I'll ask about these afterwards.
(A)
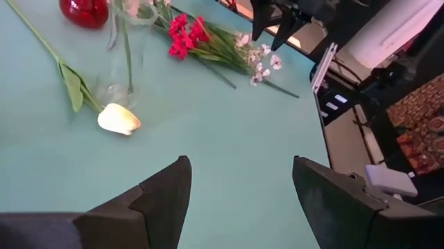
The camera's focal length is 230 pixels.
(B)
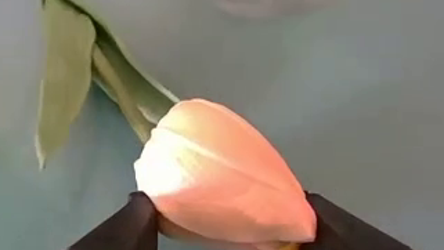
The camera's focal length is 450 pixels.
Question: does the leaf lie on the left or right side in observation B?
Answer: left

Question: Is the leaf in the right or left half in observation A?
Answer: left

